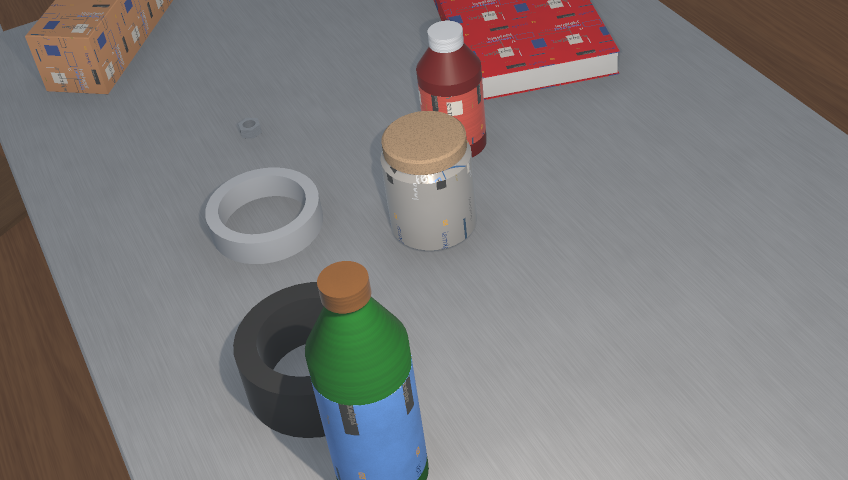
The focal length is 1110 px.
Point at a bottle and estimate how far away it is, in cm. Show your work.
Location: (453, 81)
Endpoints: (419, 92), (482, 87)
Span in the image = sqrt((482 - 419)^2 + (92 - 87)^2) = 63 px
True span ≈ 5.6 cm
Depth = focal length * true span / span in the image = 1110 * 5.6 / 63 = 98.7 cm
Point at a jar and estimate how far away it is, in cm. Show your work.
Location: (429, 180)
Endpoints: (422, 111), (434, 249)
Span in the image = sqrt((434 - 422)^2 + (249 - 111)^2) = 139 px
True span ≈ 11.3 cm
Depth = focal length * true span / span in the image = 1110 * 11.3 / 139 = 90.2 cm
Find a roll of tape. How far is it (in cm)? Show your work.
Location: (272, 240)
Endpoints: (210, 232), (319, 198)
Span in the image = sqrt((319 - 210)^2 + (232 - 198)^2) = 114 px
True span ≈ 9.7 cm
Depth = focal length * true span / span in the image = 1110 * 9.7 / 114 = 94.4 cm
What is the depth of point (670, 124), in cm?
101.7
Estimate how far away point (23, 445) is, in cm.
177.5
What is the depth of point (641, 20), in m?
1.146
